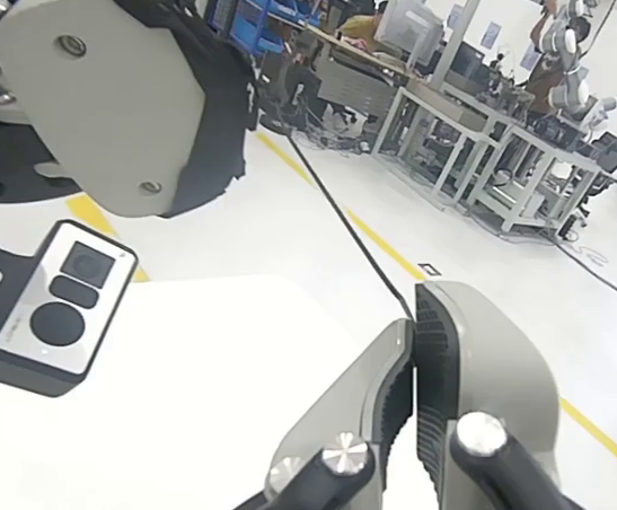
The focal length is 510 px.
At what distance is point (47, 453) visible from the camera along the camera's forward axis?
0.471 m

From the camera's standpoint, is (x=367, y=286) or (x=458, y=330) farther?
(x=367, y=286)

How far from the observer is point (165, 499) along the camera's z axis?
1.504 feet

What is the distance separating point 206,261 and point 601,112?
3577mm

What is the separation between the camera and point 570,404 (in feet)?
7.120

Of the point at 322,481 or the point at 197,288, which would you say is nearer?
the point at 322,481

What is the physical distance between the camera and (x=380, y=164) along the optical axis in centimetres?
437.4

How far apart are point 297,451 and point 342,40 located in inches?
173.32

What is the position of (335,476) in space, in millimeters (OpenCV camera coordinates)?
(5, 36, 79)

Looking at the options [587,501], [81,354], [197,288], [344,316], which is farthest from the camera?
[344,316]

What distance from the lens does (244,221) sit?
260.3cm

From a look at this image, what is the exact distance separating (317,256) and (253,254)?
360 millimetres

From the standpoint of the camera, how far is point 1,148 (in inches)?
5.64

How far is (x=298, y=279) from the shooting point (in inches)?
90.50

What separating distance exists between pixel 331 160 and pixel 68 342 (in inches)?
148.15

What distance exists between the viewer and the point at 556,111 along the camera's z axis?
3.822 metres

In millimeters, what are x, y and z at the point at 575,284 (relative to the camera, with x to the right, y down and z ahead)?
(2130, 236, 3664)

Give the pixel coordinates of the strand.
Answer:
(341,216)
